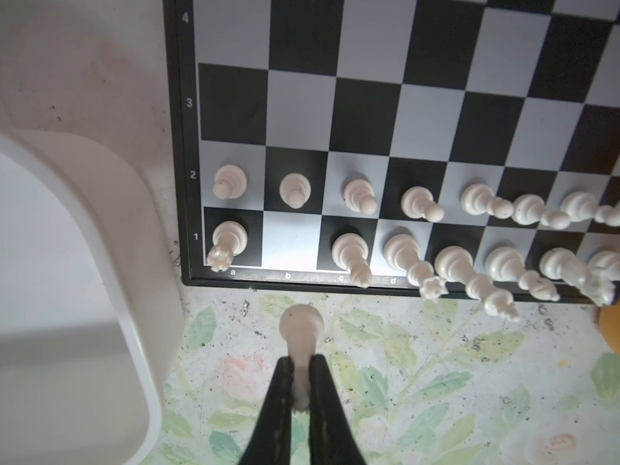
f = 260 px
(1) Range to the white chessman located at (300, 328), in cm? Number only.
Solution: 10.0
(2) How much distance separates the camera from the board located at (176, 161), in cm? Number only.
Solution: 12.9
(3) Which sits closer to the camera, pixel (173, 271) or the corner rook located at (229, 237), in this frame?
Solution: corner rook located at (229, 237)
(4) How much more distant than pixel (124, 158) is pixel (399, 351), in cm? Number only.
Solution: 6.3
(5) Which is the closer of the two, pixel (49, 448) or pixel (586, 259)?
Solution: pixel (49, 448)
(6) How far does the camera sit from the bishop located at (350, 249), in cm? Number only.
Solution: 13.9
(7) camera to pixel (101, 342) distance pls
In cm, please. Number only.
Solution: 17.8
(8) Give me the depth of the white pawns located at (296, 189). In cm, please. Number only.
Solution: 12.9
